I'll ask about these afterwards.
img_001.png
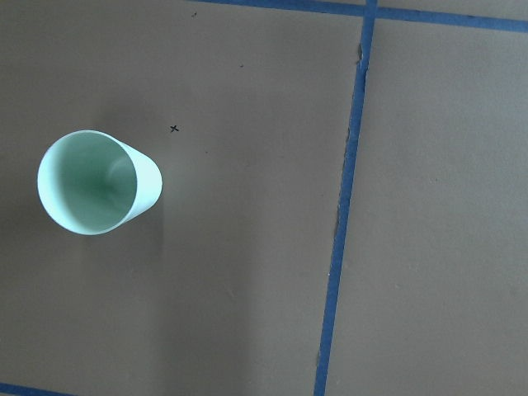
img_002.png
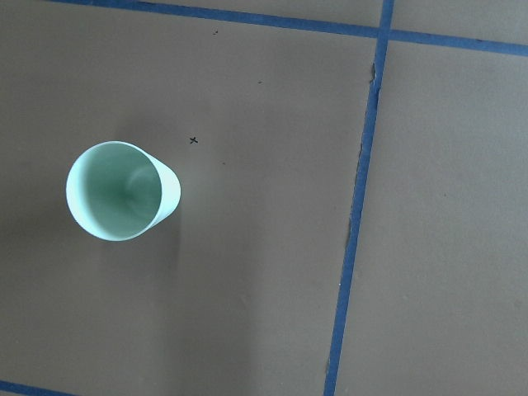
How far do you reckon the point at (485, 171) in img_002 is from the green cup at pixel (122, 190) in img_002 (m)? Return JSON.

{"answer_m": 0.341}

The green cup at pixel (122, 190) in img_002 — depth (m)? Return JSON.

{"answer_m": 0.366}

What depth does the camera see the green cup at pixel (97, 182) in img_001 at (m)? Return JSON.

{"answer_m": 0.348}

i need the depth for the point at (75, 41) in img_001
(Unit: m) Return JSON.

{"answer_m": 0.358}

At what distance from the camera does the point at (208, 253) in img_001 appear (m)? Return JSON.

{"answer_m": 0.357}

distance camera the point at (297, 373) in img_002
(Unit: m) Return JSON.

{"answer_m": 0.365}

